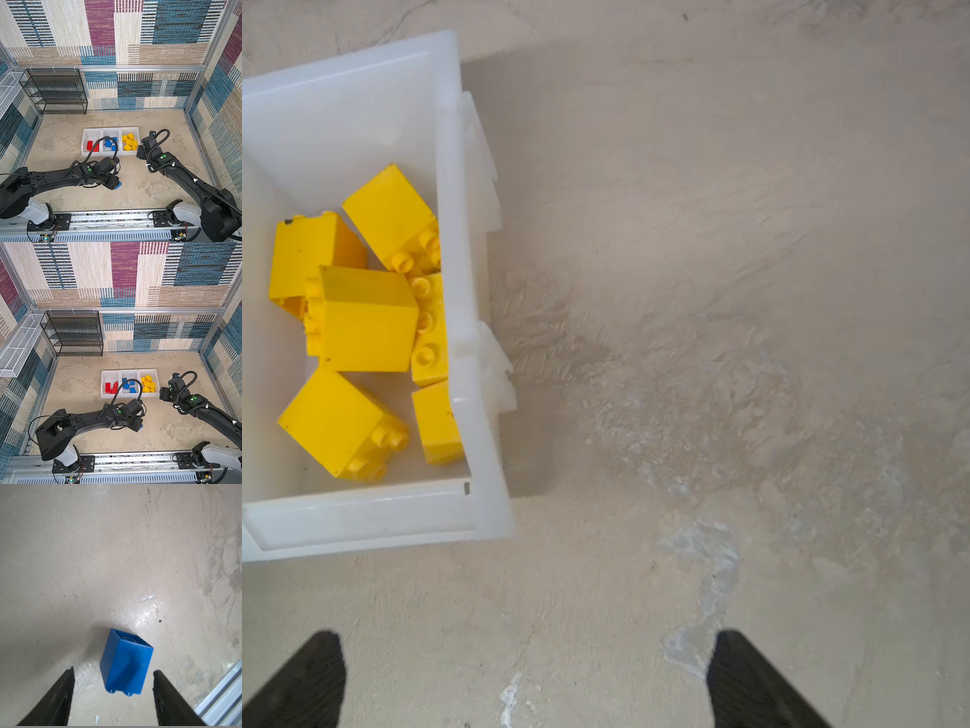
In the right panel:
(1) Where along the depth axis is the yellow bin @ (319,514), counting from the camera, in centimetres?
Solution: 17.3 centimetres.
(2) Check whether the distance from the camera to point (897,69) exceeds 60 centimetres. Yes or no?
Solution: No.
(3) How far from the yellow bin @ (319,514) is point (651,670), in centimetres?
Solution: 14.3 centimetres.
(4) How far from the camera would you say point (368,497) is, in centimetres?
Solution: 17.3 centimetres.
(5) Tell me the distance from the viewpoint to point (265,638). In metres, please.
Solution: 0.201 metres.
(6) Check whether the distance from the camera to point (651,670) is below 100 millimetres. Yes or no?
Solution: No.
